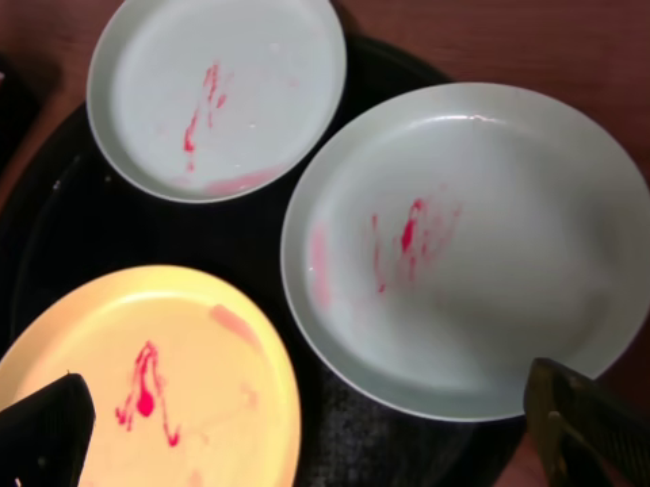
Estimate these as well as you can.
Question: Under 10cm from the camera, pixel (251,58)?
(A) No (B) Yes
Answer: A

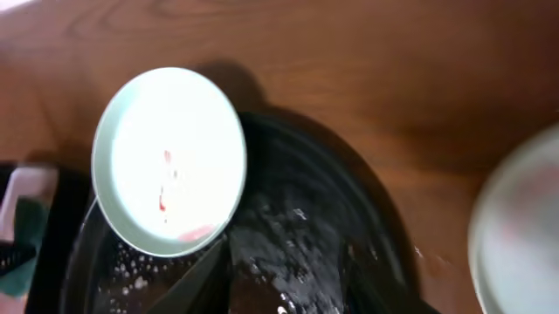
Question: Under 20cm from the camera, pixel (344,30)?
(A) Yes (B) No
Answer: B

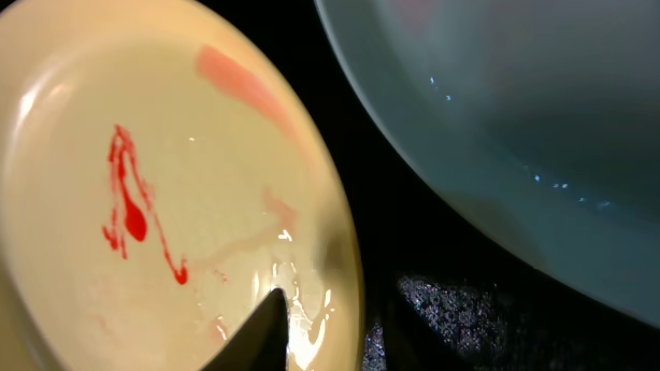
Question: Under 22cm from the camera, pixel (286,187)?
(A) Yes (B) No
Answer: A

